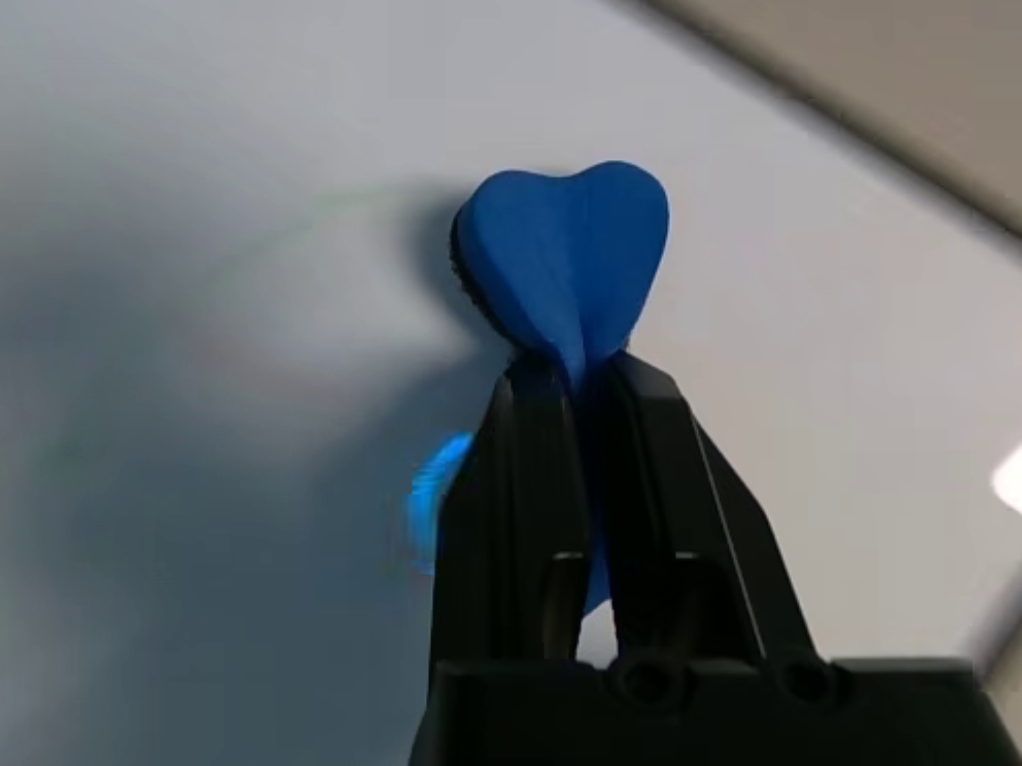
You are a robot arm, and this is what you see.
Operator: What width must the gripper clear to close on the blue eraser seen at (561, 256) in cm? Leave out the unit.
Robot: 3.7
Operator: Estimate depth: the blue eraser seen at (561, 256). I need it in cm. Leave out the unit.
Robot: 14.2
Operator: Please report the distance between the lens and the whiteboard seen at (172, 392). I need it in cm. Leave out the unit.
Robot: 17.0
